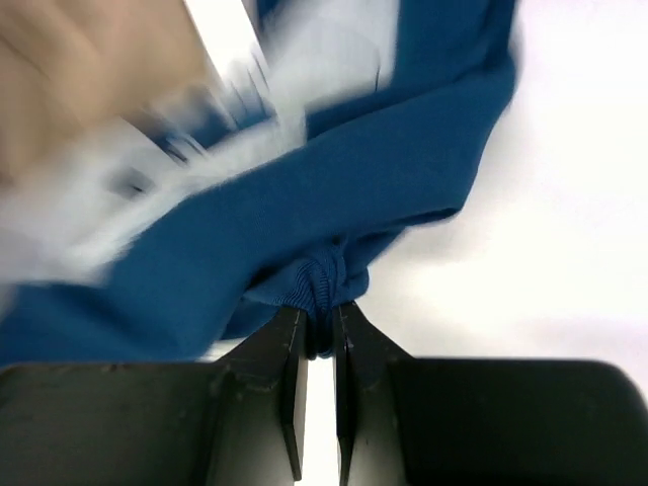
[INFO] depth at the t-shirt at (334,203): 18.4 cm
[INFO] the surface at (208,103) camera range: 24.8 cm
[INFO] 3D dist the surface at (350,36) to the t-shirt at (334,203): 11.8 cm
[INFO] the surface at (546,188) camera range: 26.2 cm
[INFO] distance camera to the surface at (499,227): 26.3 cm
